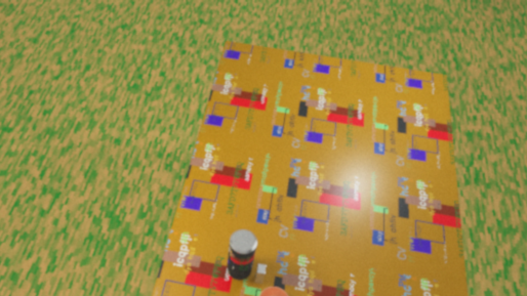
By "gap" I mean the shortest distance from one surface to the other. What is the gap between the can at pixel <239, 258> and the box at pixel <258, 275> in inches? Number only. 0.4
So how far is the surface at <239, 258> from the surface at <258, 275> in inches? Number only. 3.1
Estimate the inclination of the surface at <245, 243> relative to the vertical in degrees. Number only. 90
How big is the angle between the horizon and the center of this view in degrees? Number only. 51
